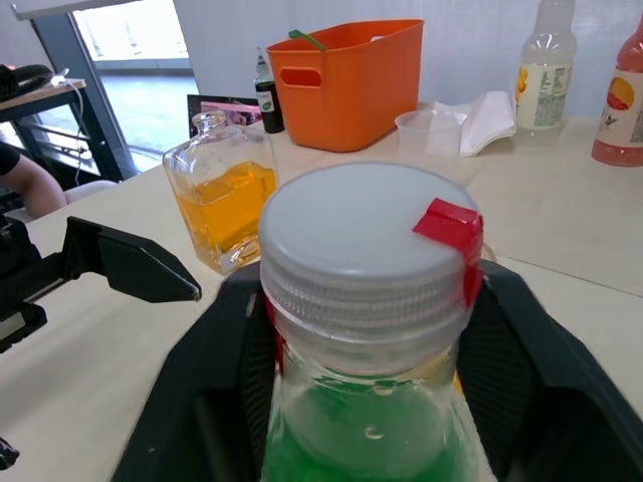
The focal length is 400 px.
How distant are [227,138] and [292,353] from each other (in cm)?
31.2

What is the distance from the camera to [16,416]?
0.882ft

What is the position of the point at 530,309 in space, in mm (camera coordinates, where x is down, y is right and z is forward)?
(12, 35, 67)

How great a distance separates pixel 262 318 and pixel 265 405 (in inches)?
0.58

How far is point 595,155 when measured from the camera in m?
0.48

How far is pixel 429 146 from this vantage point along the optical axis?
419 mm

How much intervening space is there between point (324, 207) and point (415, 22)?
67.7 cm

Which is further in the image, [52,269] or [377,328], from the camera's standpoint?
[52,269]

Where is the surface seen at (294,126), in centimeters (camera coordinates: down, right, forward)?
(-17.6, -4.4, 62.6)

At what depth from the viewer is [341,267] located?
0.06 metres

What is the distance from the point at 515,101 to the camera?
53.4cm

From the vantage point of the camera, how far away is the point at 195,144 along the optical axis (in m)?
0.34

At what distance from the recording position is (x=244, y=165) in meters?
0.36

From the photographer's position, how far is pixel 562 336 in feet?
0.20

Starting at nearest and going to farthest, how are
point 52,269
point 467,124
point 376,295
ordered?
1. point 376,295
2. point 52,269
3. point 467,124

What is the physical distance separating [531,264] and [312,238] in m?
0.34

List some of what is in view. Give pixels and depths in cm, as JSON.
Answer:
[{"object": "cap", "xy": [368, 236], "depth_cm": 6.4}]
